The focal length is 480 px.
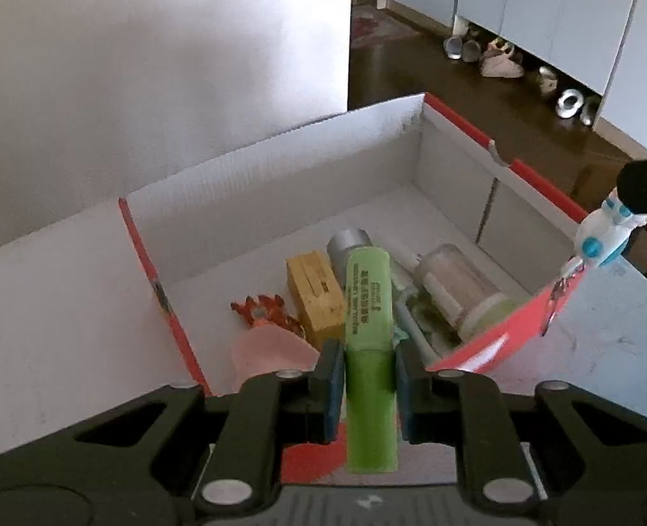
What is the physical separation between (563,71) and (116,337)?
87.64 inches

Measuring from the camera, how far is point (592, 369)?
13.54 inches

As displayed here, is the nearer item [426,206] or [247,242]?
[247,242]

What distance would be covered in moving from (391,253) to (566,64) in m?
2.017

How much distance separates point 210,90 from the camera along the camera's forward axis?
3.771 feet

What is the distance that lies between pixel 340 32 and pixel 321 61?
0.099 m

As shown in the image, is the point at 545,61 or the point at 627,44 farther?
the point at 545,61

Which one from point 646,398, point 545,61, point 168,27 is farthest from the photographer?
point 545,61

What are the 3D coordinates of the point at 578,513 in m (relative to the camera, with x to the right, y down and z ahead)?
(0.032, 0.034, 0.050)

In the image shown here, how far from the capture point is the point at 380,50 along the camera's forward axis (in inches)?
94.94

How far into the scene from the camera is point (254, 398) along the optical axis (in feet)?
0.302

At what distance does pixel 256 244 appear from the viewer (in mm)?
425

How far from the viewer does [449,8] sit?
7.771 ft

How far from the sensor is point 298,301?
372 mm

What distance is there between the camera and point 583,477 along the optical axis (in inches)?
2.27

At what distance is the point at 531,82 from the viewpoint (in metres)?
2.149

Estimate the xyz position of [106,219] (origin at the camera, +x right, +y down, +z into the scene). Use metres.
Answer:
(-0.228, -0.042, 0.465)

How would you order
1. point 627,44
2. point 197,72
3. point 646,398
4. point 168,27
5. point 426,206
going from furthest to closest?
point 627,44, point 197,72, point 168,27, point 426,206, point 646,398

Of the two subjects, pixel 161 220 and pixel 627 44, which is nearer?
pixel 161 220

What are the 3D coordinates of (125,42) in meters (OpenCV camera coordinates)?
(-0.462, -0.489, 0.940)

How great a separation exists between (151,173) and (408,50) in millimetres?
1777

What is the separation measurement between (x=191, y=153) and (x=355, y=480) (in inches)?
43.88

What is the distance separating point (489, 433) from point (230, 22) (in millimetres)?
1173
